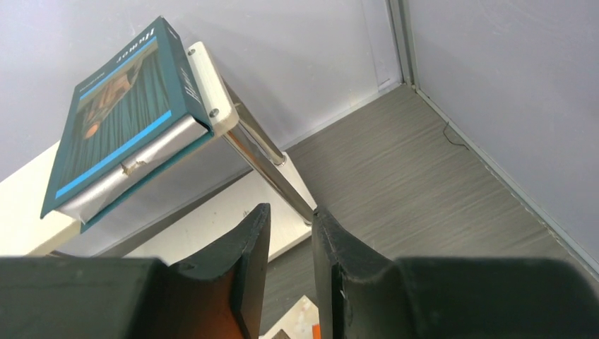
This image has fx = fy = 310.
Is the teal book right of the gripper or left of it?
Answer: left
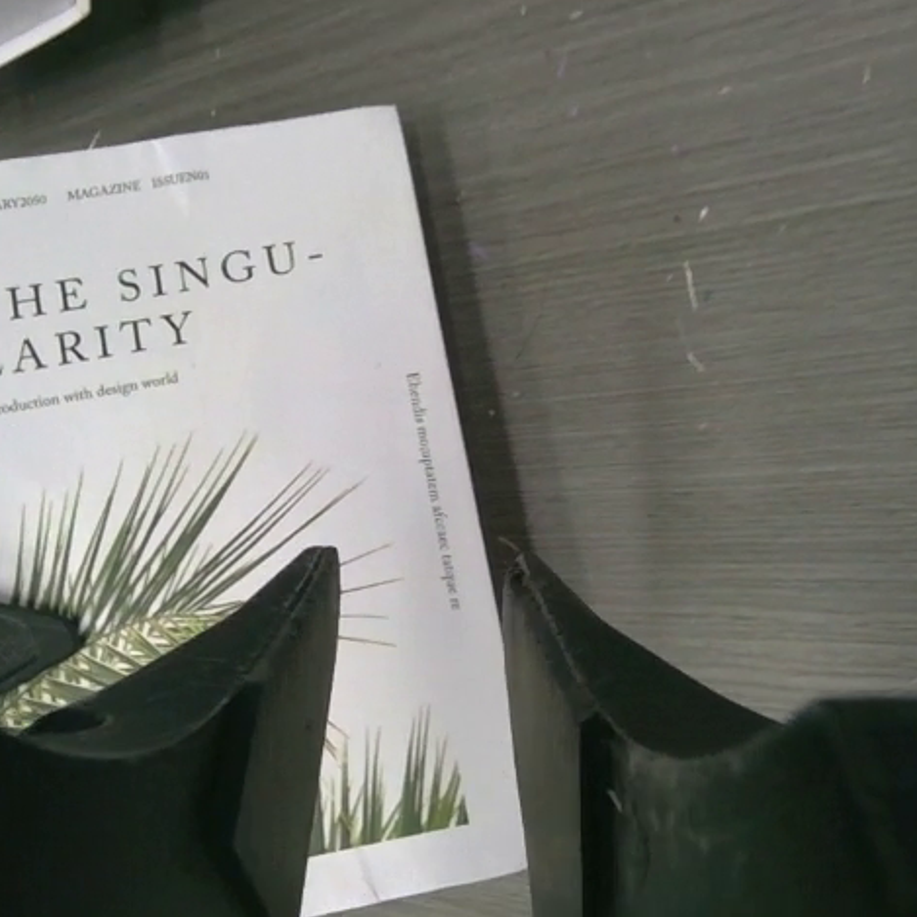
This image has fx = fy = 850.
Is the book at [192, 395] right of the gripper or left of it?
Answer: left
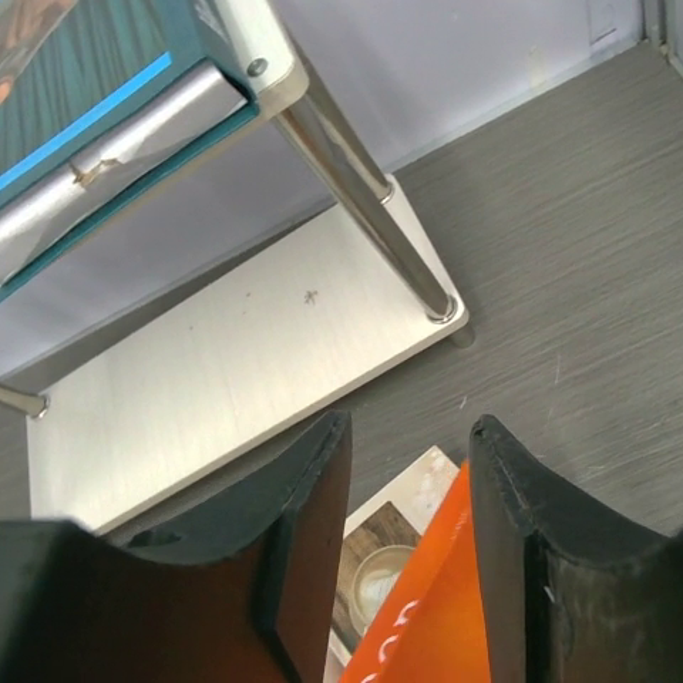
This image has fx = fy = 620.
Is the teal book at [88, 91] right of the gripper or left of it?
Answer: left
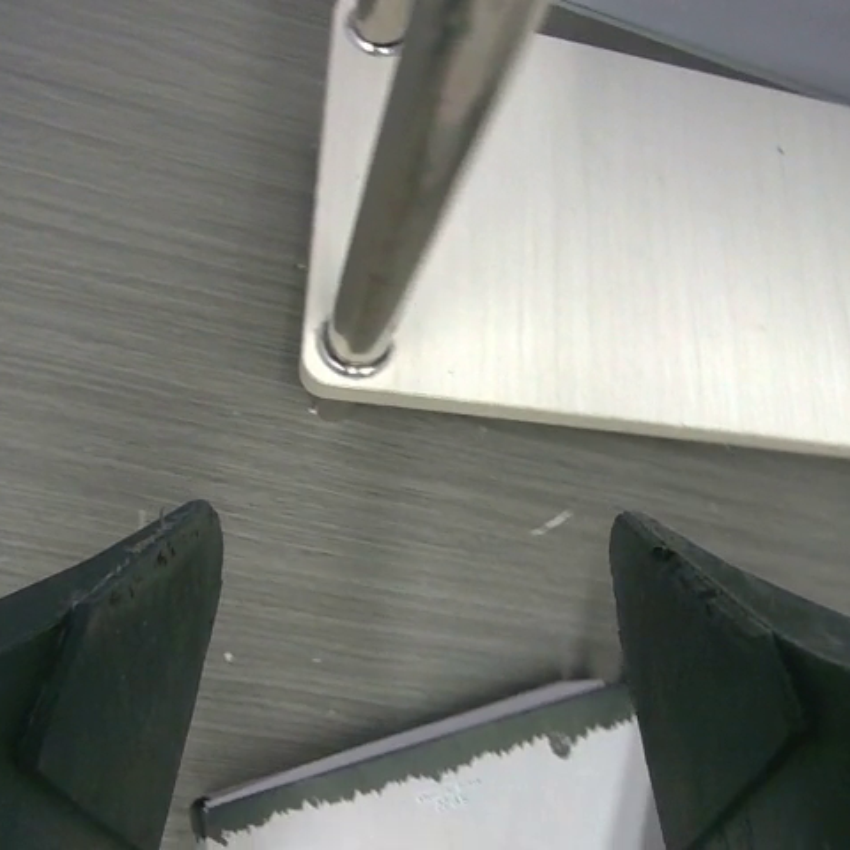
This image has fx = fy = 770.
Is the book right of the gripper or left of it?
Answer: right
